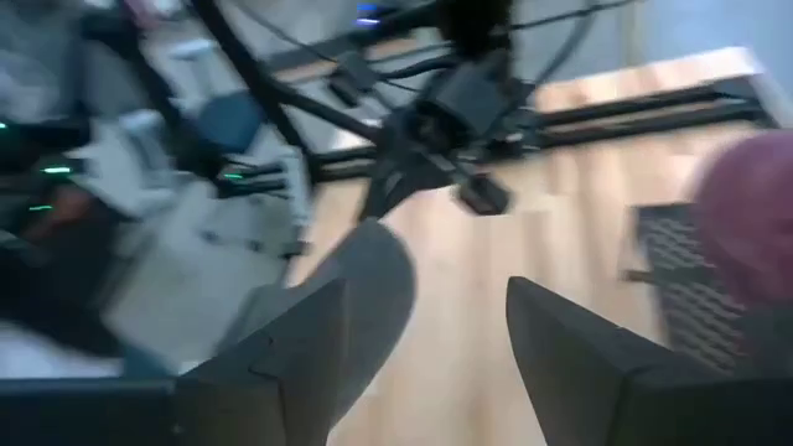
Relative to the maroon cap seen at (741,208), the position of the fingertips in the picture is lower.
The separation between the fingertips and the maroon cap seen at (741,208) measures 30.9 cm.
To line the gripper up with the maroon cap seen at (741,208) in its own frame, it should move 24.6 cm right and 3.5 cm down.
